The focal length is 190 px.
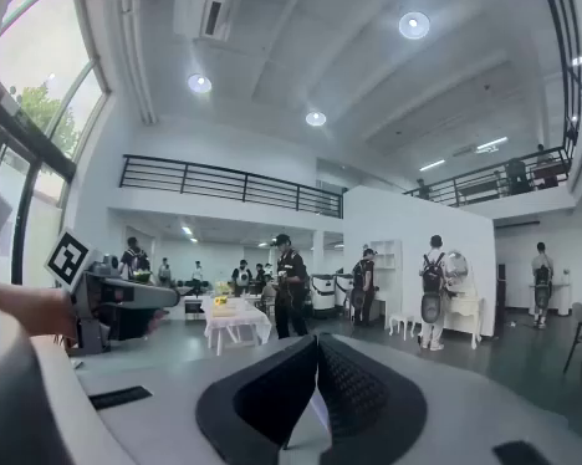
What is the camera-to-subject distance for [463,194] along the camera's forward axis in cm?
365.5

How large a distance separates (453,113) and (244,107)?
6.448 meters

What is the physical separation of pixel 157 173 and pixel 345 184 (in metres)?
6.117

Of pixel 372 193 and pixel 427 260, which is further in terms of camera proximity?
pixel 372 193

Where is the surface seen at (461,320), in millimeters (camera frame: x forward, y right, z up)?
(2269, 2952, -1554)

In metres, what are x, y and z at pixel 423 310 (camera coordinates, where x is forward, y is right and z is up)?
(2.187, 1.907, -1.146)

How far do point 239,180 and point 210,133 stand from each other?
1564 mm

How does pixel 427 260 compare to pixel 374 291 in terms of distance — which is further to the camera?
pixel 374 291

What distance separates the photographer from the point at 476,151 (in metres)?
4.581

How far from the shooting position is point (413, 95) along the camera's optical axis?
4.041 m

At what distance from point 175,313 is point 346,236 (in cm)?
480.6

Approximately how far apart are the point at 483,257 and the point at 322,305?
136.55 inches

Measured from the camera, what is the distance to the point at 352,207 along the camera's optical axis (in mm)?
5155

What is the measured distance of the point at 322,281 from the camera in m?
4.293

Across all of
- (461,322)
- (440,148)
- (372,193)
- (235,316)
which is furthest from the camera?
(440,148)

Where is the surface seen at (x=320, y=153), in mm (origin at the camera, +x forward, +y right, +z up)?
(5790, 900, 2579)

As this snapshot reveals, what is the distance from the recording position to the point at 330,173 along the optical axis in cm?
686.9

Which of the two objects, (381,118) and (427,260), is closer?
(427,260)

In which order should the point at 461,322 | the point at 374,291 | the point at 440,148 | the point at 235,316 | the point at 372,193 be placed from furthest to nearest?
1. the point at 440,148
2. the point at 372,193
3. the point at 374,291
4. the point at 461,322
5. the point at 235,316

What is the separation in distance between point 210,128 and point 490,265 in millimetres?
6872

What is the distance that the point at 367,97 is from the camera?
15.005 feet

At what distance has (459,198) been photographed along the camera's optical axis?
3822 mm

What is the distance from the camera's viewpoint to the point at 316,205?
5.486 m
